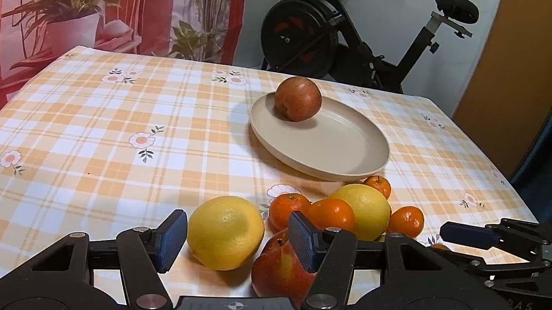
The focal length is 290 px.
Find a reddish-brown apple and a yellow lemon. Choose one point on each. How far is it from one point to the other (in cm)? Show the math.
Reddish-brown apple: pixel (297, 98), depth ≈ 38.0 cm
Yellow lemon: pixel (226, 232), depth ≈ 19.5 cm
Offset in the image plane ≈ 15.4 cm
Depth offset = 38.0 - 19.5 = 18.5 cm
Total distance = sqrt(offset in the image plane^2 + depth offset^2) = sqrt(15.4^2 + 18.5^2) = 24.1 cm
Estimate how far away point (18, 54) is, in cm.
45.3
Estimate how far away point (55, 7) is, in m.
0.47
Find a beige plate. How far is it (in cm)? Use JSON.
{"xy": [320, 138], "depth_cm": 38.8}
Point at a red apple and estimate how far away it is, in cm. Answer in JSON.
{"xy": [281, 267], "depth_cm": 17.5}
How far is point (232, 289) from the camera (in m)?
0.21
